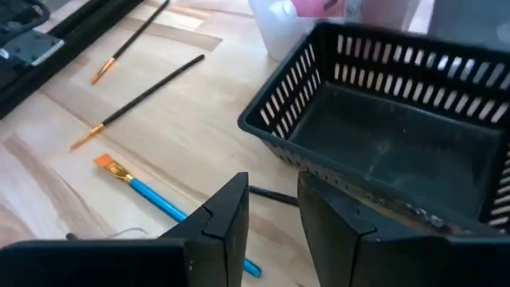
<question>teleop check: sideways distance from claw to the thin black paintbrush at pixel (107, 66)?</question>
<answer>Left 0.205 m</answer>
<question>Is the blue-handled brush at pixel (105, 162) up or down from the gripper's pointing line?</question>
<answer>Down</answer>
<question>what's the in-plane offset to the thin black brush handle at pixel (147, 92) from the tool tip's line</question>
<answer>Left 0.130 m, then up 0.008 m</answer>
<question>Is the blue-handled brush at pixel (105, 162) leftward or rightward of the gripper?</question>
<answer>Left</answer>
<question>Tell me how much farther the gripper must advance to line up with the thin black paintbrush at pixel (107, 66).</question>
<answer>About 0.258 m</answer>
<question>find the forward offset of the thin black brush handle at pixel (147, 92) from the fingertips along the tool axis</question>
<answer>About 0.195 m</answer>
